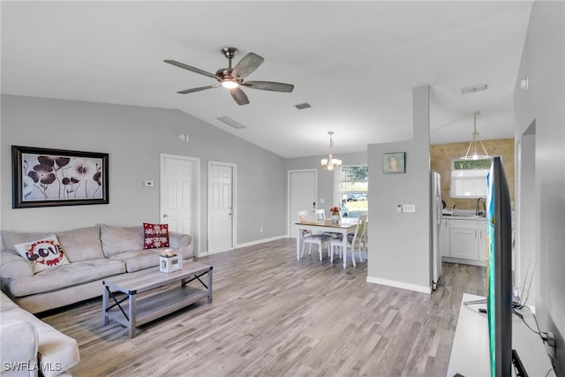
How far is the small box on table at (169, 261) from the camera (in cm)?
320.9
